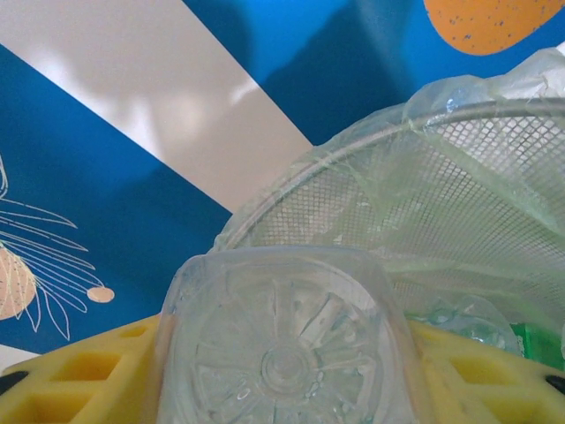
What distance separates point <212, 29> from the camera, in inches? About 10.7 in
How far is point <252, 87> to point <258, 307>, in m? About 0.265 m
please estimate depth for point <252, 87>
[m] About 0.307 m
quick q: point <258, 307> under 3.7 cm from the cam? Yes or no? No
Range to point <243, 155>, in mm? About 354 mm
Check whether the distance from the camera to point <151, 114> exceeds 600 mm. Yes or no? No
